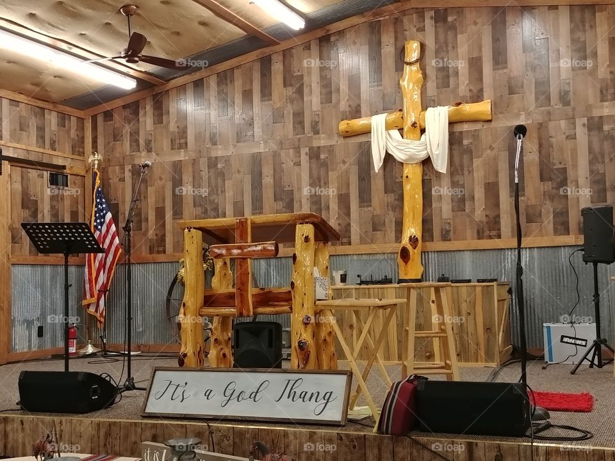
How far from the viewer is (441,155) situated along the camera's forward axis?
7035 millimetres

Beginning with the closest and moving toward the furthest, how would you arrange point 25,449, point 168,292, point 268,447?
point 268,447 < point 25,449 < point 168,292

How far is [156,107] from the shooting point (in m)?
8.81

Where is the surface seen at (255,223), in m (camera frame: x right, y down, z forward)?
(-0.37, -0.05, 4.43)

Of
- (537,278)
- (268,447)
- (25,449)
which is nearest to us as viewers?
(268,447)

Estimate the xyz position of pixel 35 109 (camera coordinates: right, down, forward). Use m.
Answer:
(-3.72, -1.66, 8.44)

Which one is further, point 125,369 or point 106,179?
point 106,179

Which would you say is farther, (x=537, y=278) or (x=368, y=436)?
(x=537, y=278)

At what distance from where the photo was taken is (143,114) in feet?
29.2

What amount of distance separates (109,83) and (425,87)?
411cm

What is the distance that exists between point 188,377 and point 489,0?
18.0 ft

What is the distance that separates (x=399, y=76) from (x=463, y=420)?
5.13m

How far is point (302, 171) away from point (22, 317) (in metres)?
4.07

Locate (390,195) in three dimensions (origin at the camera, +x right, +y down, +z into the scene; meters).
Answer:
(1.00, -0.42, 7.42)

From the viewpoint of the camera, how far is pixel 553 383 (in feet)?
16.6

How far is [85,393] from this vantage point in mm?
4066

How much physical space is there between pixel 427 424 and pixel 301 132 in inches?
206

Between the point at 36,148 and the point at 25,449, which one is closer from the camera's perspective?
the point at 25,449

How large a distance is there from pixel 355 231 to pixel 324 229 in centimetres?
312

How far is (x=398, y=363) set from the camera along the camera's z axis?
21.4 ft

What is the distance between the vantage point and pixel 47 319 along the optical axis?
8312 mm

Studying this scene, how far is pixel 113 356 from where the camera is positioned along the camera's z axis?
812 centimetres

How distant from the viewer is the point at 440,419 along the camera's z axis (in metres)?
3.25
